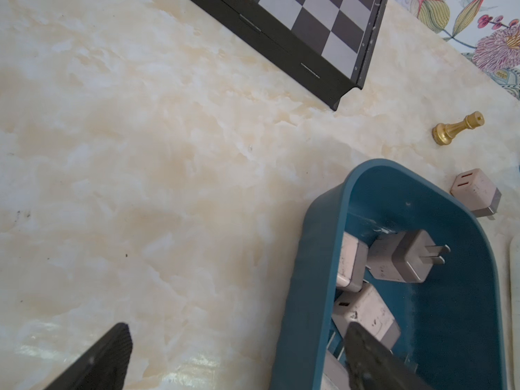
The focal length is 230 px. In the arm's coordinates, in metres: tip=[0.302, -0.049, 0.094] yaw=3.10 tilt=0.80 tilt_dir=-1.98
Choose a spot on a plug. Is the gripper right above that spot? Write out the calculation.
Plug: at (403, 254)
Where the gripper would land: (199, 308)
Error right in the picture ≈ 0.157 m
Error up in the picture ≈ 0.036 m
Picture right, in the arm's axes = (cos(yaw), sin(yaw)) = (cos(3.10), sin(3.10)) = (-0.999, 0.042)
Picture up, in the arm's axes = (-sin(yaw), cos(yaw)) = (-0.042, -0.999)
Move = error right × picture right + error up × picture up = 0.157 × (-0.999, 0.042) + 0.036 × (-0.042, -0.999) = (-0.158, -0.029) m
Target = tip + move = (0.302, -0.049) + (-0.158, -0.029) = (0.144, -0.078) m
Length of the move = √((-0.158)² + (-0.029)²) = 0.161 m
Lined up (within 0.02 m)? 0.161 ≥ 0.02, so no
